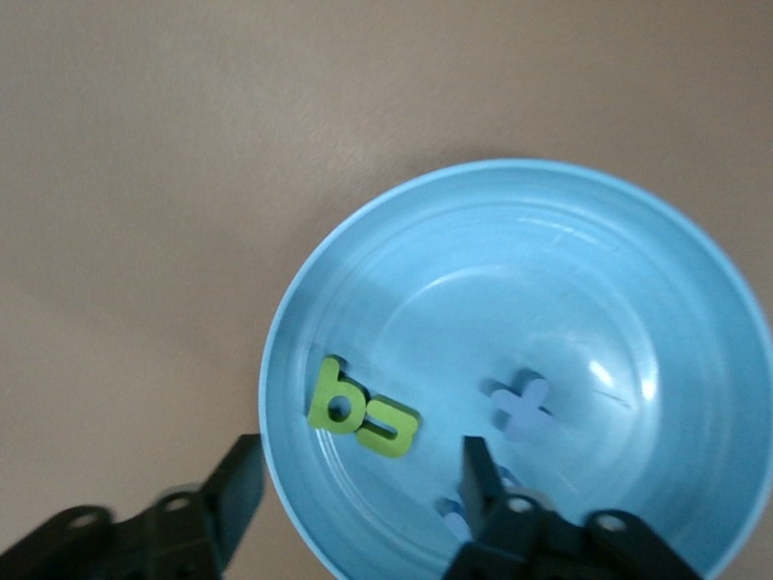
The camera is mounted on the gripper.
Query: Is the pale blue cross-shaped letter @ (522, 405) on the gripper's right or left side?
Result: Right.
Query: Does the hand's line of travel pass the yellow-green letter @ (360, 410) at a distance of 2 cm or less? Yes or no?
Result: Yes.
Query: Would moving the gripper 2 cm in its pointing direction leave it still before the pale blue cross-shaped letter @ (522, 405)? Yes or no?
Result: Yes.
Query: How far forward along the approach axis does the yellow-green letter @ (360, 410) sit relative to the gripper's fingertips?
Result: 0.041 m.
